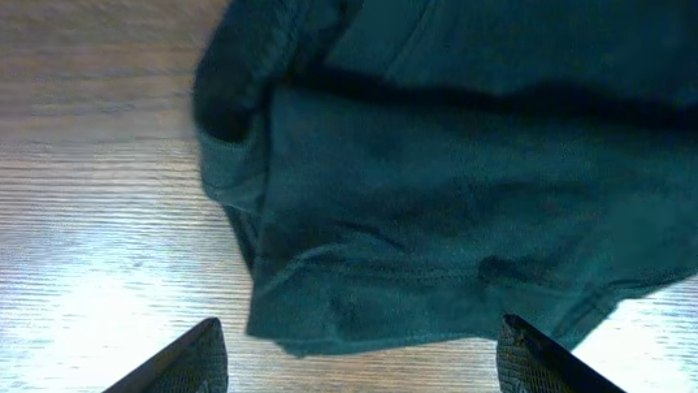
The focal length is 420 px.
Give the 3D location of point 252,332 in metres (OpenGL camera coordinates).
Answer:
(-0.030, -0.042, -0.134)

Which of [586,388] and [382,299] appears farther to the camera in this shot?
[382,299]

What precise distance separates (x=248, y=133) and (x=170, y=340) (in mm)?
98

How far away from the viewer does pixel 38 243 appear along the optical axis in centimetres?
16.1

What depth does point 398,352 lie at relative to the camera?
16.7cm

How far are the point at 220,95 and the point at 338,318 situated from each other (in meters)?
0.08

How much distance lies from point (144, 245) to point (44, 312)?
55 mm

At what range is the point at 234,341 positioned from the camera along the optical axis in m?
0.17

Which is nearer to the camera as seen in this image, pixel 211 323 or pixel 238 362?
pixel 211 323

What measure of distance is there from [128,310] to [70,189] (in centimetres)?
5.1

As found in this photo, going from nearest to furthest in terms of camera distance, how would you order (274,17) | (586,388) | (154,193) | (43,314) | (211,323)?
(586,388) < (211,323) < (274,17) < (154,193) < (43,314)

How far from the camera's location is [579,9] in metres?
0.12

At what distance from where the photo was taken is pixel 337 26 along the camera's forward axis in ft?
0.41

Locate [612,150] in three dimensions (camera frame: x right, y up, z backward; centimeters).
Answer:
(8.0, 1.4, -12.4)

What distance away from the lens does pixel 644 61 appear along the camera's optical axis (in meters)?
0.12

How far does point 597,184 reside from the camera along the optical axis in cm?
12.7

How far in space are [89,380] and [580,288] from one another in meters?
0.20

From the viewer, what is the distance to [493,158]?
0.415 ft

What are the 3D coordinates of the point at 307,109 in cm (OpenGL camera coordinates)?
(-1.2, 2.6, -12.6)

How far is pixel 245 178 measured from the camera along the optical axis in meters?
0.13

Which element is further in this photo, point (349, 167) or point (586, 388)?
point (349, 167)

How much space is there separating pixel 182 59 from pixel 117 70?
22 millimetres

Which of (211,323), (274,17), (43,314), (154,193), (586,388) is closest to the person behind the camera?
(586,388)
